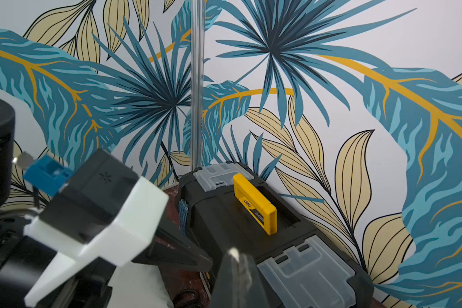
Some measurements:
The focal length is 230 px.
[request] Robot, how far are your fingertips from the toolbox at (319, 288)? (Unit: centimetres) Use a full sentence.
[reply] The straight-line distance between the gripper tips and the toolbox at (319, 288) is 28.8 cm.
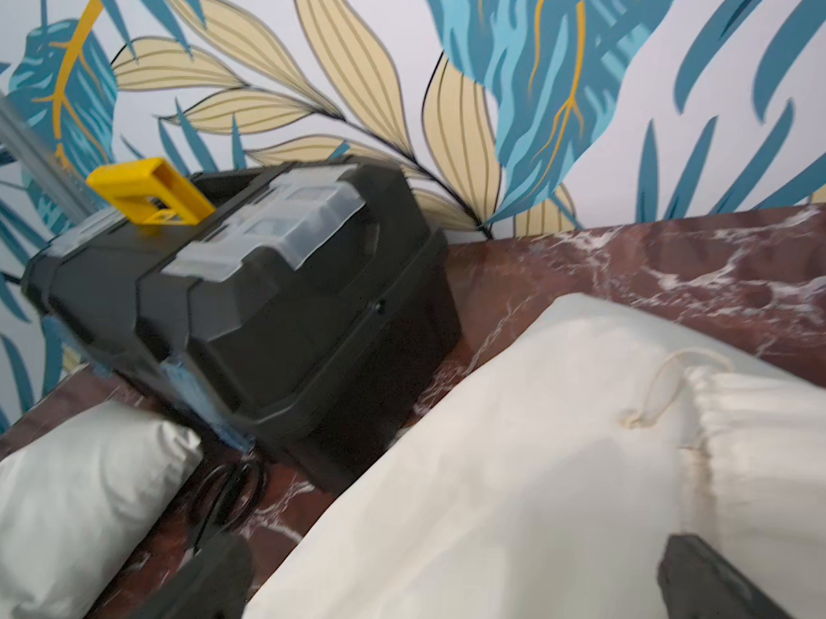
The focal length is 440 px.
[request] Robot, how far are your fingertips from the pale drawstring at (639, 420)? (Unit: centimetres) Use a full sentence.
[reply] The straight-line distance between the gripper tips and the pale drawstring at (639, 420) is 18.2 cm.
